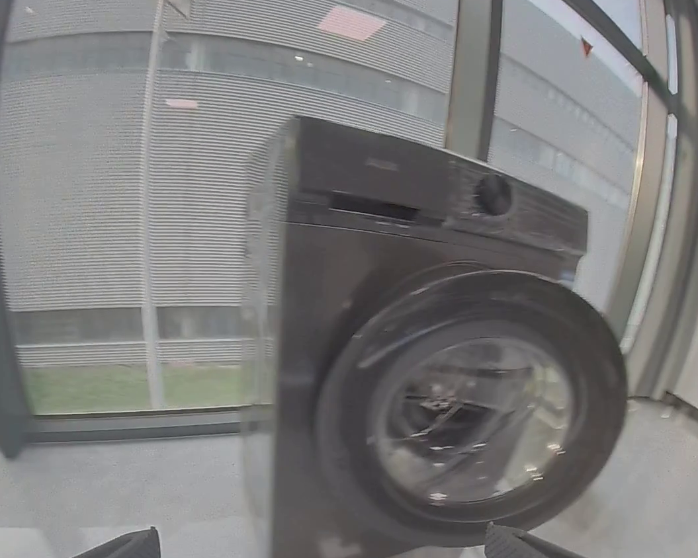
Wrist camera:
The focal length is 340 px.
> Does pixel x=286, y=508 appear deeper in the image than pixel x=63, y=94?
No
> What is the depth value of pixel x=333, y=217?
About 41.3 cm
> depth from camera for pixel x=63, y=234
About 80.0 cm
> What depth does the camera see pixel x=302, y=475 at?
About 47.7 cm
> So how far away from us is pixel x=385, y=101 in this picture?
About 110.9 cm
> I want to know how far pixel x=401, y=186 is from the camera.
About 43.2 cm
